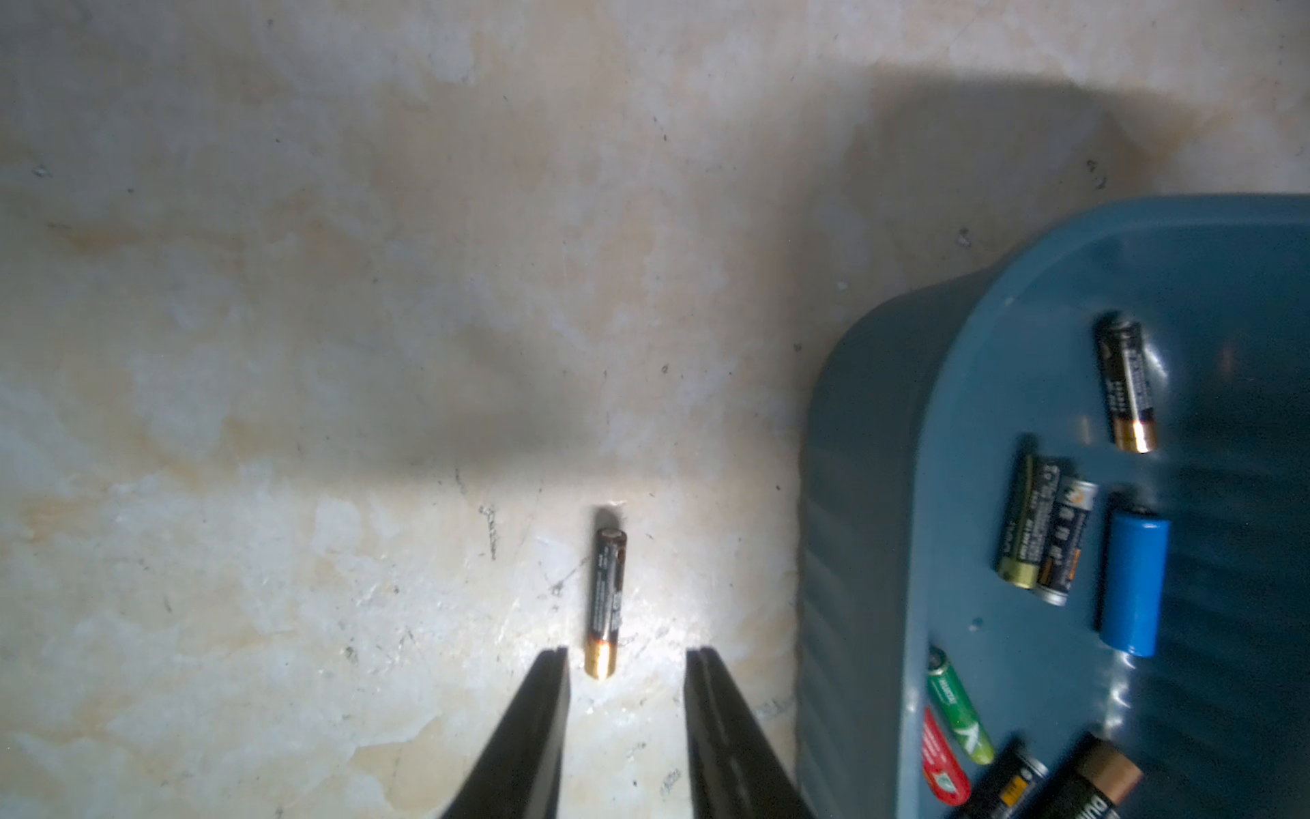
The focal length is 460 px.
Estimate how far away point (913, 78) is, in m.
0.145
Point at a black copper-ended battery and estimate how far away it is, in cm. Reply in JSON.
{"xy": [611, 541], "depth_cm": 13.9}
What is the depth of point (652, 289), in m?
0.140
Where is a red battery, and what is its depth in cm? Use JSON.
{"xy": [943, 772], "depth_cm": 15.7}
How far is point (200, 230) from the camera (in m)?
0.122
